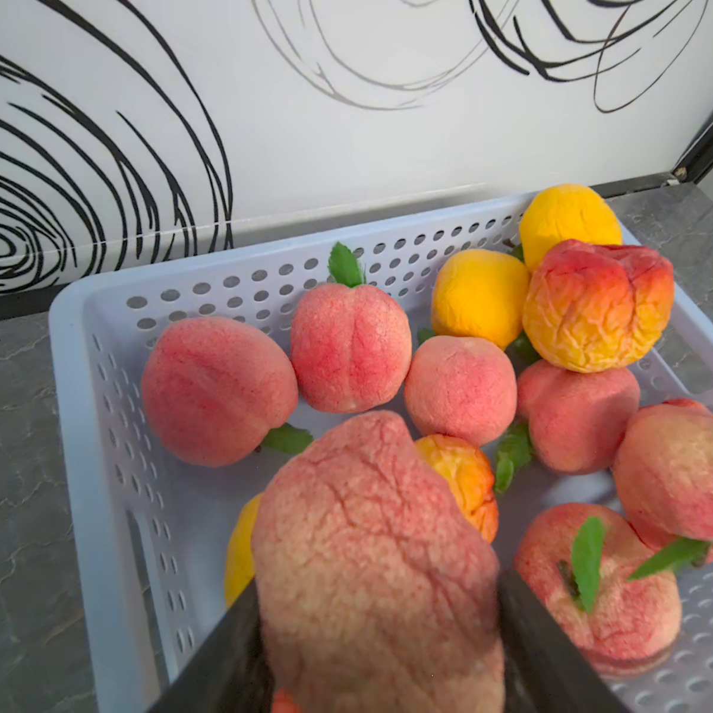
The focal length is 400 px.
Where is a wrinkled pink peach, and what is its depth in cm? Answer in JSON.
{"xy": [219, 382], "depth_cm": 18.2}
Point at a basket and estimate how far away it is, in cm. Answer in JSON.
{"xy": [144, 521], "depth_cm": 16.6}
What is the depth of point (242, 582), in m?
0.16
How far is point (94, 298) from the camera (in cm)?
17.8
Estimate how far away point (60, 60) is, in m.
0.21
